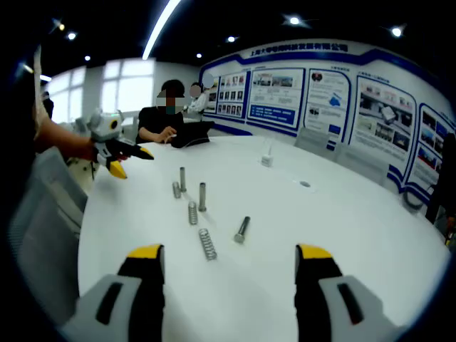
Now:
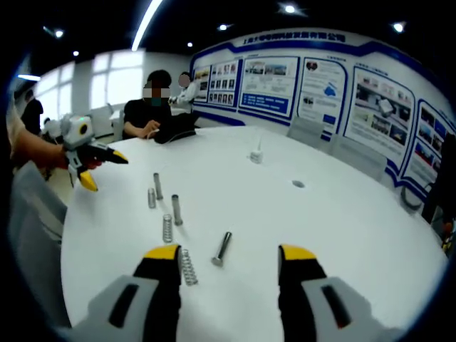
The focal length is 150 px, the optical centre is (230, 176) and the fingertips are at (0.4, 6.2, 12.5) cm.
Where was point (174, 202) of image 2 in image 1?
[201, 190]
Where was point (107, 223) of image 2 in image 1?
[132, 209]
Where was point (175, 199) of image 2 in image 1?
[203, 187]
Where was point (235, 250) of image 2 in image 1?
[253, 230]
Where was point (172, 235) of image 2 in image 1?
[197, 219]
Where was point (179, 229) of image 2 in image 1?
[203, 215]
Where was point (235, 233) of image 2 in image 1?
[252, 218]
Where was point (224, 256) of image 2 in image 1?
[244, 234]
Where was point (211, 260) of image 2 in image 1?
[234, 237]
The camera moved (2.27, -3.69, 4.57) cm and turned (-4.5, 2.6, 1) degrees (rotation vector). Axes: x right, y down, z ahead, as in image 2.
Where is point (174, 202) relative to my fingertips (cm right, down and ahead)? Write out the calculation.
Same point in image 1: (201, 190)
Lens distortion: too large to triangulate
Depth ≈ 21.4 cm
Right of the camera ≈ -8.5 cm
Down from the camera ≈ 3.9 cm
From the fingertips = (right, down, depth) - fingertips = (-8.5, 3.9, 21.4) - (0.4, 6.2, 12.5) = (-8.9, -2.3, 8.9) cm
Would the fingertips close on that exact spot? no
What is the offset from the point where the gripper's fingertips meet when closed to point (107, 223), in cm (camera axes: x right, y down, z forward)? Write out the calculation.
Same point in image 1: (132, 209)
Lens distortion: too large to triangulate
Depth ≈ 19.8 cm
Right of the camera ≈ -22.8 cm
Down from the camera ≈ 8.6 cm
From the fingertips = (right, down, depth) - fingertips = (-22.8, 8.6, 19.8) - (0.4, 6.2, 12.5) = (-23.2, 2.4, 7.3) cm
Would the fingertips close on that exact spot? no
